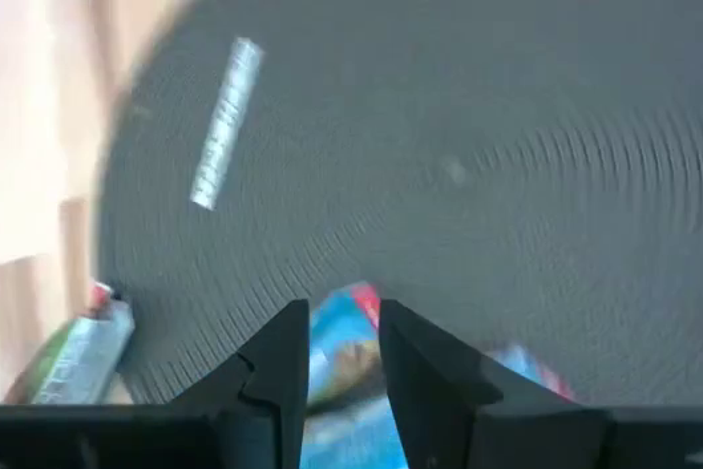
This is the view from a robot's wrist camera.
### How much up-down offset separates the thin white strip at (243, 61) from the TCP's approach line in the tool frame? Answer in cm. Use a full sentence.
The up/down offset of the thin white strip at (243, 61) from the tool axis, in the tool frame, is 7 cm up.

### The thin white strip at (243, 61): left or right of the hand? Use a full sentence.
Measured against the claw, the thin white strip at (243, 61) lies left.

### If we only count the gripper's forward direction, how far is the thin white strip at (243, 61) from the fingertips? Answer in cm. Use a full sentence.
Along the tool axis, the thin white strip at (243, 61) sits beyond the tool tip by 18 cm.

